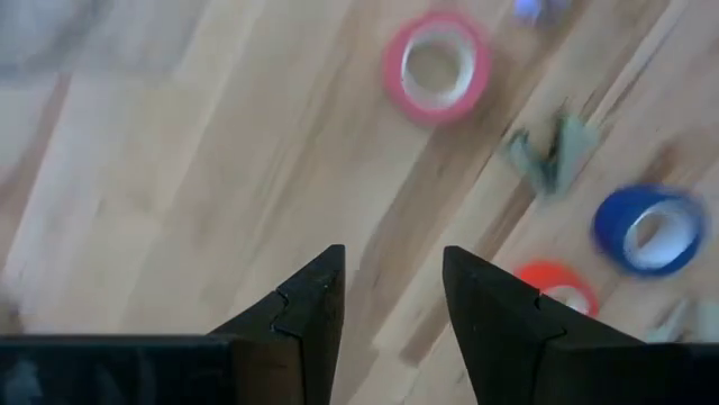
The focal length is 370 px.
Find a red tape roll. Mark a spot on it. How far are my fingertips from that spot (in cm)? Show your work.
Where the fingertips would meet: pixel (395, 270), depth ≈ 11.0 cm
Red tape roll: pixel (443, 28), depth ≈ 21.4 cm
Ahead = object depth - fingertip depth = 21.4 - 11.0 = 10.4 cm
Right of the fingertips ≈ 3.8 cm
Down from the fingertips ≈ -12.4 cm
Total distance = √(ahead² + right² + down²) = √(10.4² + 3.8² + (-12.4)²) = 16.6 cm
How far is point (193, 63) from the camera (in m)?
0.24
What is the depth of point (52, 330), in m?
0.28
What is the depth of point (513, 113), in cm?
25.0
